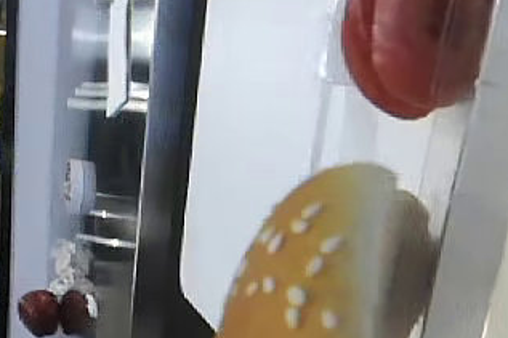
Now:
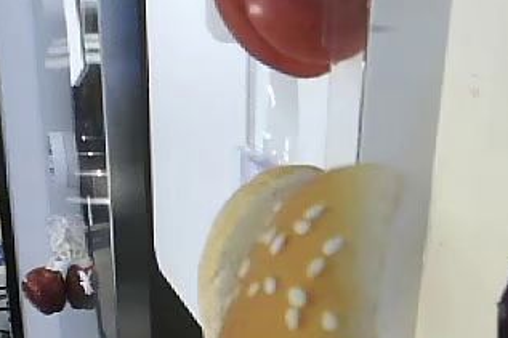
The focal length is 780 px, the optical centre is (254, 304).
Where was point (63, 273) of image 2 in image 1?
[59, 297]
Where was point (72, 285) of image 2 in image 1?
[69, 310]
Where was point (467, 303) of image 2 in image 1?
out of view
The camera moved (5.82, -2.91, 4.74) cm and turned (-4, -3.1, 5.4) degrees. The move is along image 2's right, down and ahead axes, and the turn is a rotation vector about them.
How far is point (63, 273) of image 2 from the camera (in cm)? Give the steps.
Same point in image 1: (59, 297)
Lens distortion: small
Corrected for the turn = (59, 297) rotated by (4, 3.1, -5.4) degrees = (101, 259)
Parallax in x = 101 − 63 = 38 px
Pixels from centre = 101 − 254 = -153 px
Depth = (focal length × move right − pixels from centre × move ahead) ÷ parallax = (780 × 5.82 − (-153) × 4.74) ÷ 38 = (4539.6 − (-725.22)) ÷ 38 = 5264.82 ÷ 38 = 138.5 cm
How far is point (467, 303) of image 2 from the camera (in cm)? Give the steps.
Same point in image 1: out of view, so can't triangulate
Estimated depth ≈ 25.6 cm
